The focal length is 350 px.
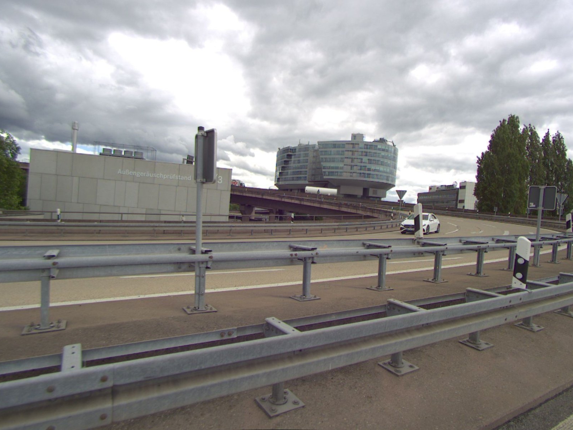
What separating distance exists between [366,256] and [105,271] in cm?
358

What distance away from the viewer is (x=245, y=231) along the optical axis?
20.3 m

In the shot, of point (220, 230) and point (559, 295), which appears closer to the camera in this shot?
point (559, 295)

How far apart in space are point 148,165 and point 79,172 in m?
11.6

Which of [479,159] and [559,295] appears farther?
[479,159]

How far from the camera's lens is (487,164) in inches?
2132

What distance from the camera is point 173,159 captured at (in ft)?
208

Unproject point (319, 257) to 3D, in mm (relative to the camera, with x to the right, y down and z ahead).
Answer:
(454, 572, 4905)

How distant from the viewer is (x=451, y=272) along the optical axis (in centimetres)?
647

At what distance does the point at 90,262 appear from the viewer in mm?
2990

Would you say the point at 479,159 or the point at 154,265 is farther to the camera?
the point at 479,159

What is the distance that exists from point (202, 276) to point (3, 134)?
56.2m

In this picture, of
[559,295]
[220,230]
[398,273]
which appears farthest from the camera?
[220,230]

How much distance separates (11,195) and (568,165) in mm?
93925

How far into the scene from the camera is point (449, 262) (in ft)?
28.0

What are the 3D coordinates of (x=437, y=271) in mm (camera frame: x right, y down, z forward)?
(2470, 892, 5838)

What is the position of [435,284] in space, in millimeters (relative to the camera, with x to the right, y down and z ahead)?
(2240, 1009, 5338)

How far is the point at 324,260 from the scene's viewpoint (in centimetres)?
491

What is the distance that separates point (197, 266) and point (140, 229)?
51.8ft

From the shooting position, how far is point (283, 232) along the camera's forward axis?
68.2 ft

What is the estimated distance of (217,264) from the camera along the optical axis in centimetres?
407

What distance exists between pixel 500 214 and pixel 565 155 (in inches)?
1446

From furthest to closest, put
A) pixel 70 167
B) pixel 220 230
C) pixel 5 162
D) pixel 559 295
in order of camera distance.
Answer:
pixel 70 167, pixel 5 162, pixel 220 230, pixel 559 295
